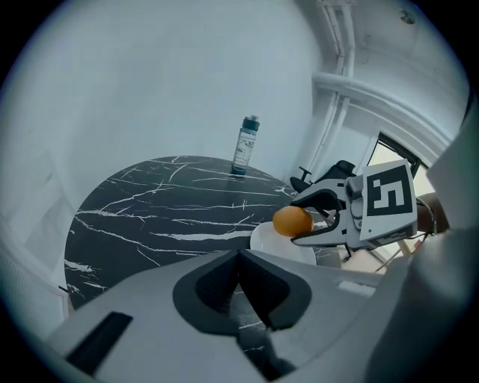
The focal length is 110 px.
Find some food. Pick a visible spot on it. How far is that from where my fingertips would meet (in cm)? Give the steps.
Where the fingertips would meet: pixel (246, 244), depth ≈ 11.0 cm
Food: pixel (292, 221), depth ≈ 19.0 cm
Forward = object depth - fingertip depth = 19.0 - 11.0 = 8.0 cm
Right of the fingertips ≈ 8.9 cm
Down from the fingertips ≈ -0.1 cm
Distance = √(forward² + right² + down²) = √(8.0² + 8.9² + (-0.1)²) = 12.0 cm
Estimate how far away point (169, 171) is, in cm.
39.6
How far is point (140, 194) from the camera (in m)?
0.25
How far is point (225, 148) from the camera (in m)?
0.85
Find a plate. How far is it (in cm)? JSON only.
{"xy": [265, 239], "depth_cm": 23.0}
